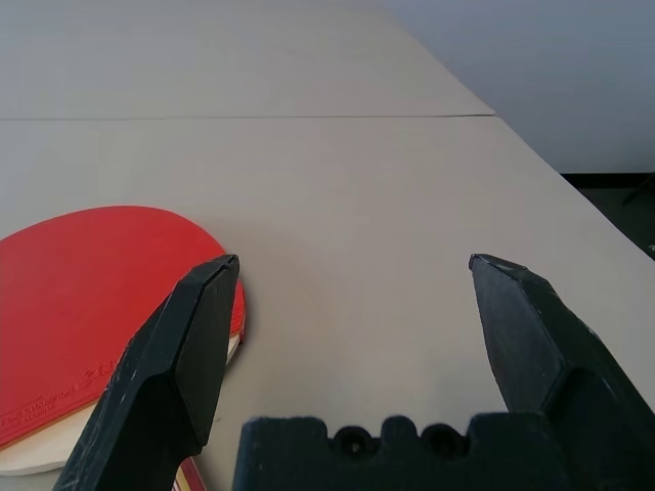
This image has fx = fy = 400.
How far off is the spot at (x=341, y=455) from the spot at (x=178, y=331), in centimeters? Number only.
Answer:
4.3
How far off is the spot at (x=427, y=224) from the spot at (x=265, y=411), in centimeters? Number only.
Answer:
16.6
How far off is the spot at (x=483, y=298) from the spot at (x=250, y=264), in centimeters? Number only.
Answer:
15.3
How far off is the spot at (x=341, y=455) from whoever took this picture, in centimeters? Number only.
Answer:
5.9
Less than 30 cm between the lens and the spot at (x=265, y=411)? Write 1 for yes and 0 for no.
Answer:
1
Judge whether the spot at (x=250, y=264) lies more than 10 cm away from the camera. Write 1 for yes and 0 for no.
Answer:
1
